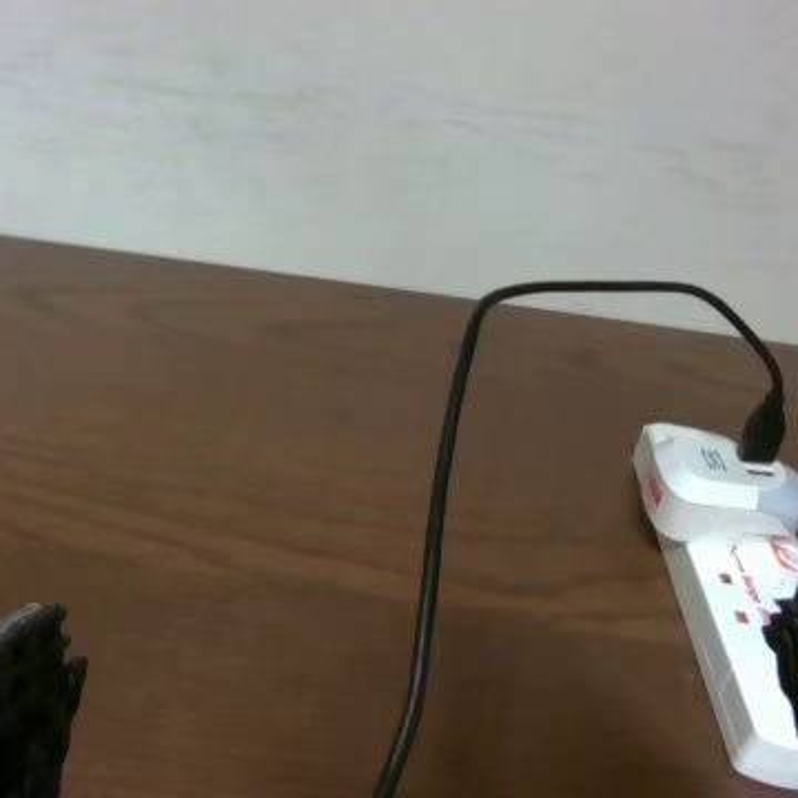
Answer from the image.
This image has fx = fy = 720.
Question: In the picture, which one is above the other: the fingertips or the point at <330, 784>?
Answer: the fingertips

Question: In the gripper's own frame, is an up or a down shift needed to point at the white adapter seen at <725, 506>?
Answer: down

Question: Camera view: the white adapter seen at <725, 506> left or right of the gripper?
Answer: right

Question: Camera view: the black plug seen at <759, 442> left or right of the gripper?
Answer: right

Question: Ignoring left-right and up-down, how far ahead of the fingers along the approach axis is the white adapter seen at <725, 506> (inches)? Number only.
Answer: 7.9

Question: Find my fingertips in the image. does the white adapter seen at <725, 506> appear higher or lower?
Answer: higher

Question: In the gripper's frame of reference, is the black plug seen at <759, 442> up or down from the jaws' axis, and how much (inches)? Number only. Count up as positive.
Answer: -3.4

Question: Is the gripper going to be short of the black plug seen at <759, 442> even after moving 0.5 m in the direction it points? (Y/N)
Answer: N

